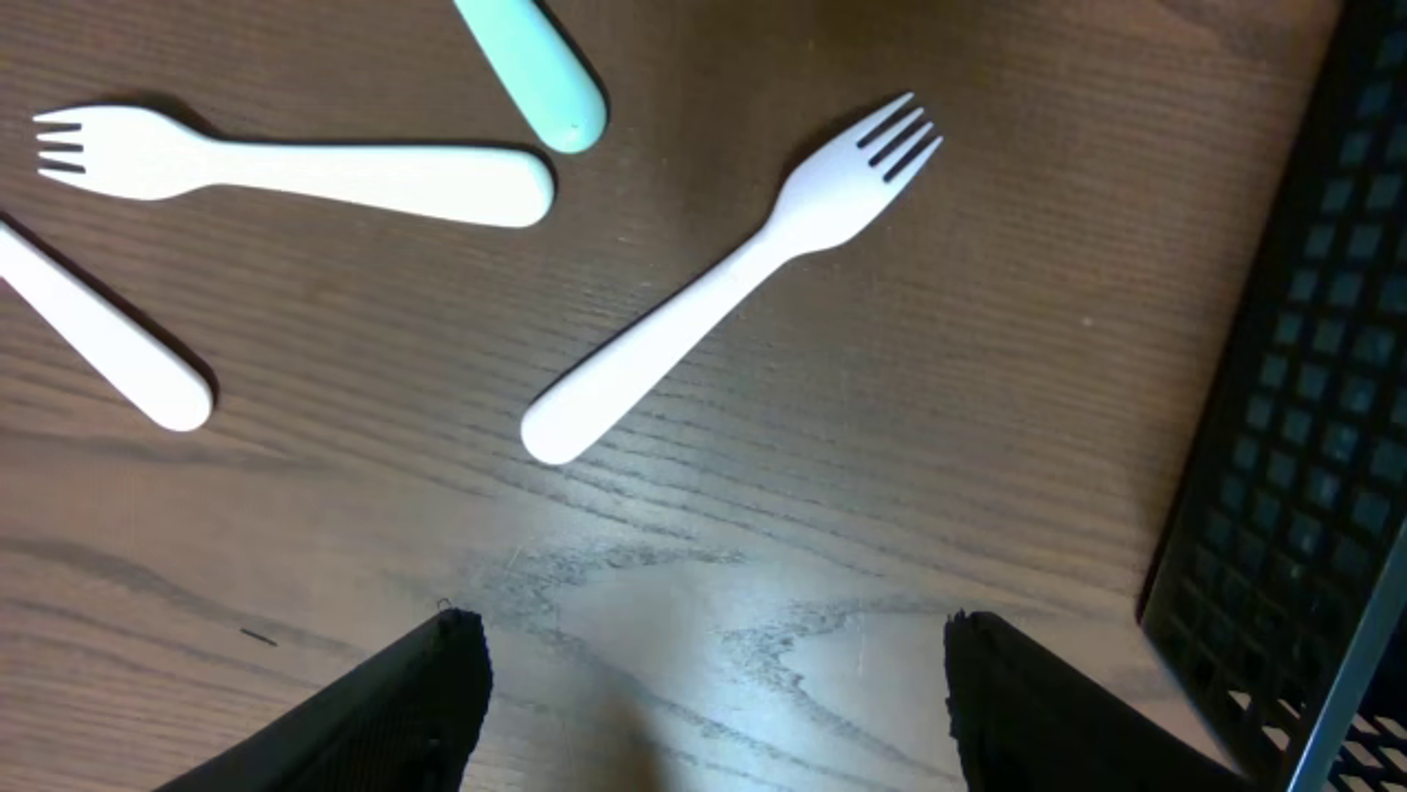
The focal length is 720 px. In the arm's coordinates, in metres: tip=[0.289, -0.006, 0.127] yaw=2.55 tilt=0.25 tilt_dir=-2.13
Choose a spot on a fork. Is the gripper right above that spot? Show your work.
Fork: pixel (851, 177)
Where the gripper would land: (710, 413)
Error right in the picture ~ 0.040 m
Error up in the picture ~ 0.074 m
Picture right, in the arm's axes = (cos(yaw), sin(yaw)) = (cos(2.55), sin(2.55)) = (-0.830, 0.558)
Picture up, in the arm's axes = (-sin(yaw), cos(yaw)) = (-0.558, -0.830)
Move = error right * picture right + error up * picture up = 0.040 * (-0.830, 0.558) + 0.074 * (-0.558, -0.830) = (-0.074, -0.039) m
Goal = tip + move = (0.289, -0.006) + (-0.074, -0.039) = (0.215, -0.045) m
Length of the move = sqrt((-0.074)**2 + (-0.039)**2) = 0.084 m
Lined up (within 0.02 m)? 0.084 >= 0.02, so no
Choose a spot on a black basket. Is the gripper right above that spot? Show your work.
Black basket: pixel (1278, 595)
Where the gripper would land: (710, 413)
Error right in the picture ~ 0.148 m
Error up in the picture ~ -0.032 m
Picture right, in the arm's axes = (cos(yaw), sin(yaw)) = (cos(2.55), sin(2.55)) = (-0.830, 0.558)
Picture up, in the arm's axes = (-sin(yaw), cos(yaw)) = (-0.558, -0.830)
Move = error right * picture right + error up * picture up = 0.148 * (-0.830, 0.558) + (-0.032) * (-0.558, -0.830) = (-0.105, 0.109) m
Goal = tip + move = (0.289, -0.006) + (-0.105, 0.109) = (0.184, 0.103) m
Length of the move = sqrt((-0.105)**2 + 0.109**2) = 0.151 m
Lined up (within 0.02 m)? 0.151 >= 0.02, so no
